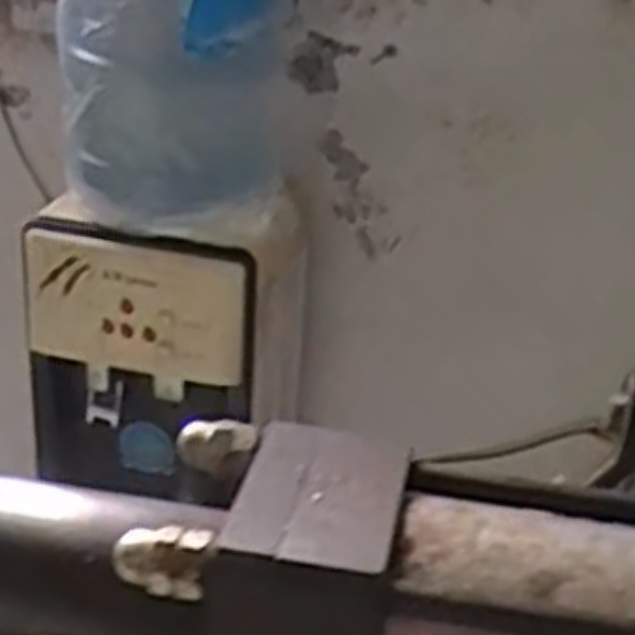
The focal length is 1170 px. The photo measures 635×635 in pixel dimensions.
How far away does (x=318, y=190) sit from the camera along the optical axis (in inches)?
64.86

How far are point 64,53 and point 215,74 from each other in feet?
0.59

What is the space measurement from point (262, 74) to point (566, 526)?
1.10 metres

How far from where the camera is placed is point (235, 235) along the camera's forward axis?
1.53 m

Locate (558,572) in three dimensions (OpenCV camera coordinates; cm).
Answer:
(8.5, 8.9, 40.7)

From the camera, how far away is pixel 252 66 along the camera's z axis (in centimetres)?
143.2

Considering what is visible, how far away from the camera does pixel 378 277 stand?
1731 mm

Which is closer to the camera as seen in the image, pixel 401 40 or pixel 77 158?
pixel 77 158

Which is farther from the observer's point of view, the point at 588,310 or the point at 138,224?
the point at 588,310

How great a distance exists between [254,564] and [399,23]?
4.239 feet

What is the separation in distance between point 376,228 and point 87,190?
1.458 feet

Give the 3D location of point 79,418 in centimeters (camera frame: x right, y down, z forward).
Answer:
(-32.1, 13.6, 158.3)

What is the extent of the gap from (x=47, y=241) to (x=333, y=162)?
0.41m

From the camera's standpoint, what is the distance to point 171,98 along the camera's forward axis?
1.38 metres

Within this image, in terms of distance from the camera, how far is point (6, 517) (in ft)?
1.48

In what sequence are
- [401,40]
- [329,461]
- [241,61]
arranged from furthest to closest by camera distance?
1. [401,40]
2. [241,61]
3. [329,461]

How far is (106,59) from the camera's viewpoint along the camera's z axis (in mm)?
1382

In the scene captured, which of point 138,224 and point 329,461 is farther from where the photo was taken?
point 138,224

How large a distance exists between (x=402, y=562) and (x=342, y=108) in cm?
128.9

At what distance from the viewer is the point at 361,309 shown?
5.738 feet

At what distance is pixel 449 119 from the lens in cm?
158.6

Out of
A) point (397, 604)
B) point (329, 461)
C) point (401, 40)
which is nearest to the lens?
point (397, 604)

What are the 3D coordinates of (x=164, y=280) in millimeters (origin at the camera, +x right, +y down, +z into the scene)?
(-188, -44, 1448)
